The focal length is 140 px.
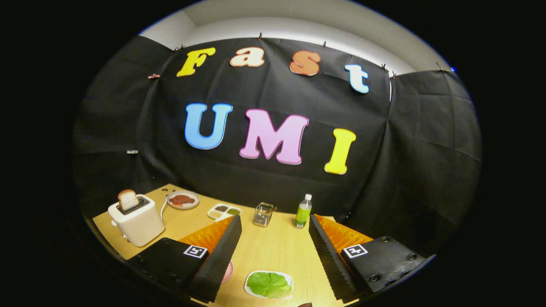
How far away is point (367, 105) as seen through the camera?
754 millimetres

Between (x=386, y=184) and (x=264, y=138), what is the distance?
0.877m

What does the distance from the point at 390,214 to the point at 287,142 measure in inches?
34.88

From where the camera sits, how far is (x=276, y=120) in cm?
78.3

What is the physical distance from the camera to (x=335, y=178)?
32.39 inches

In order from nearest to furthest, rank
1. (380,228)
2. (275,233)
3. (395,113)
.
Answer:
(275,233)
(380,228)
(395,113)

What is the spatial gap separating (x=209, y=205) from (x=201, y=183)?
0.229 meters

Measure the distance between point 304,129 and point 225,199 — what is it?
0.703 m

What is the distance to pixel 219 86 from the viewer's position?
2.505 feet

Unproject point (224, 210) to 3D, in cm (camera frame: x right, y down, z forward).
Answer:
(-24.9, 33.1, 63.8)

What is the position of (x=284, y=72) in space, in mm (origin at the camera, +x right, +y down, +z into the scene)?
(61, -576, 741)

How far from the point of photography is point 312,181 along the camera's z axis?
0.823 meters

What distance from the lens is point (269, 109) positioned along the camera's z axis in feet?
2.547

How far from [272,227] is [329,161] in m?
0.537

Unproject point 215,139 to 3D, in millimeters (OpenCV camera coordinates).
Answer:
(-350, -100, 807)

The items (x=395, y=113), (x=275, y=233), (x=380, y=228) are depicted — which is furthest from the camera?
(x=395, y=113)

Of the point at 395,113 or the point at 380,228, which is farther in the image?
the point at 395,113

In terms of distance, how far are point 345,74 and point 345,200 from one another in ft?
3.295

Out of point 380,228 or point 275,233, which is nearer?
point 275,233

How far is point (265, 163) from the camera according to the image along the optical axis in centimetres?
81.2

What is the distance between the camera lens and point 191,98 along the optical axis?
778 millimetres

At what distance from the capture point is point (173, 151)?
83.1 cm
